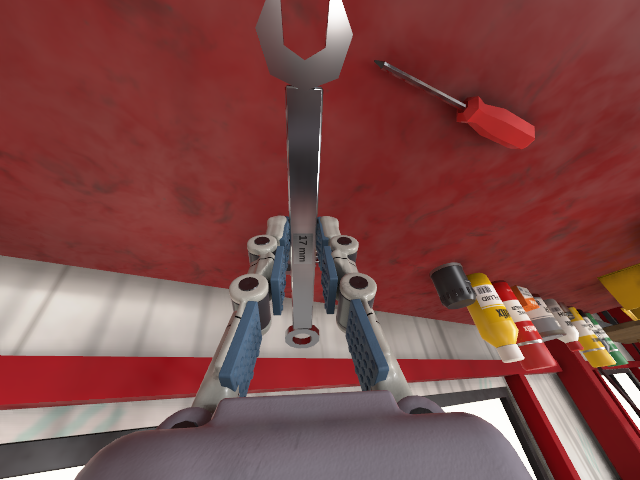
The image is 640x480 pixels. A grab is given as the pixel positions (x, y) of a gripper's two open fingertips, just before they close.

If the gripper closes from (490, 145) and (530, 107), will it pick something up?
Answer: No

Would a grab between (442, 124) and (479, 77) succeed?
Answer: Yes

